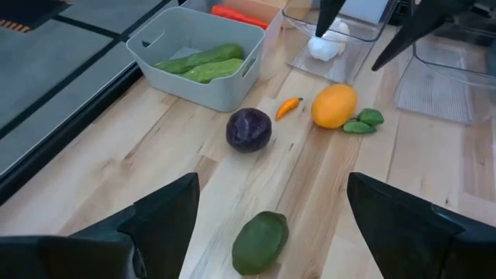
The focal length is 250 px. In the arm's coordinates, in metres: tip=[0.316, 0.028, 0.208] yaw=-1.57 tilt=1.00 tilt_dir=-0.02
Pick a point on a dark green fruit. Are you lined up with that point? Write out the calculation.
Dark green fruit: pixel (260, 240)
Going straight down, the gripper lands at: (257, 267)
Offset right in the image: about 0.003 m
Offset up in the image: about 0.025 m
Image right, in the arm's axes = (cos(yaw), sin(yaw)) = (cos(-1.57), sin(-1.57)) = (0.001, -1.000)
Image up, in the arm's axes = (-sin(yaw), cos(yaw)) = (1.000, 0.001)
Move = offset right * image right + offset up * image up = 0.003 * (0.001, -1.000) + 0.025 * (1.000, 0.001) = (0.025, -0.003) m
Goal = tip + move = (0.316, 0.028) + (0.025, -0.003) = (0.341, 0.025) m
Length of the move = sqrt(0.025^2 + (-0.003)^2) = 0.025 m
Lined up (within 0.02 m)? 0.025 >= 0.02, so no
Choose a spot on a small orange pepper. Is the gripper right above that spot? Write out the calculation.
Small orange pepper: pixel (291, 103)
Going straight down, the gripper lands at: (257, 267)
Offset right in the image: about 0.061 m
Offset up in the image: about 0.246 m
Image right, in the arm's axes = (cos(yaw), sin(yaw)) = (cos(-1.57), sin(-1.57)) = (0.001, -1.000)
Image up, in the arm's axes = (-sin(yaw), cos(yaw)) = (1.000, 0.001)
Move = offset right * image right + offset up * image up = 0.061 * (0.001, -1.000) + 0.246 * (1.000, 0.001) = (0.246, -0.061) m
Goal = tip + move = (0.316, 0.028) + (0.246, -0.061) = (0.562, -0.033) m
Length of the move = sqrt(0.246^2 + (-0.061)^2) = 0.253 m
Lined up (within 0.02 m)? 0.253 >= 0.02, so no
